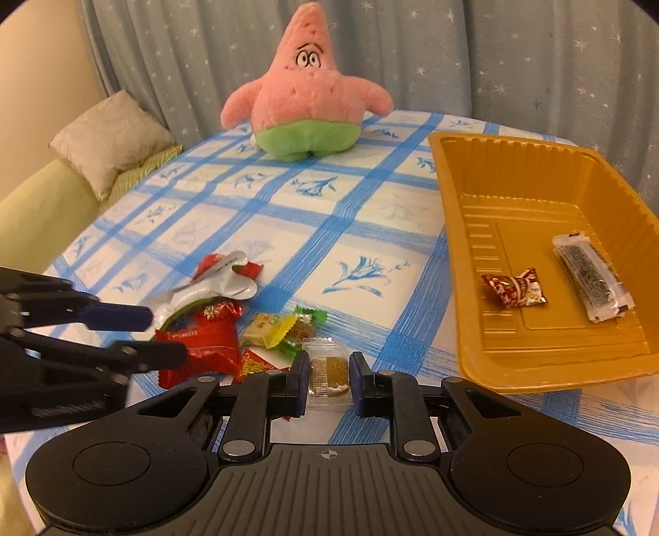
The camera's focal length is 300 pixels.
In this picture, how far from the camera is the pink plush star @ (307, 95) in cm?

34.5

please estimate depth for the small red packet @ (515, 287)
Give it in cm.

19.3

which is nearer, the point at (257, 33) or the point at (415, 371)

point at (415, 371)

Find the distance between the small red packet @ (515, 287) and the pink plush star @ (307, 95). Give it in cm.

33.1

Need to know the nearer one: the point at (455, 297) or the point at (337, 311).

point at (455, 297)

